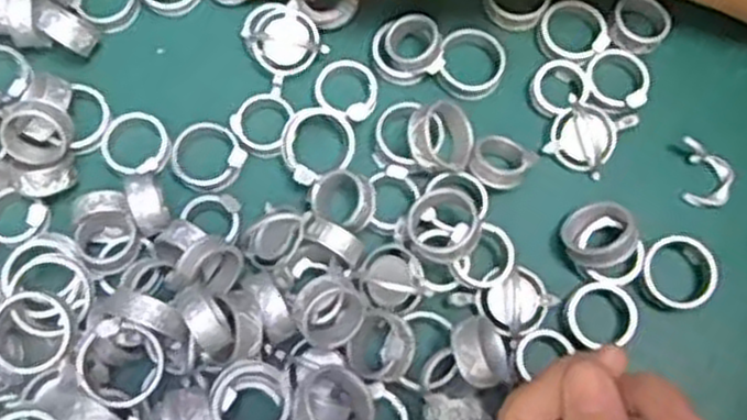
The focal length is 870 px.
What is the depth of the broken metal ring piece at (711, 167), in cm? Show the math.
Endpoints: (694, 138), (694, 206)
Physical size: about 2.7 cm
Size in the image = 206 - 138 = 68 px
Distance = focal length * physical size / size in the image = 870 * 2.7 / 68 = 34.5 cm
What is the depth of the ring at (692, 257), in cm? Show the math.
Endpoints: (640, 272), (719, 272)
Physical size: about 2.9 cm
Size in the image = 719 - 640 = 79 px
Distance = focal length * physical size / size in the image = 870 * 2.9 / 79 = 31.9 cm
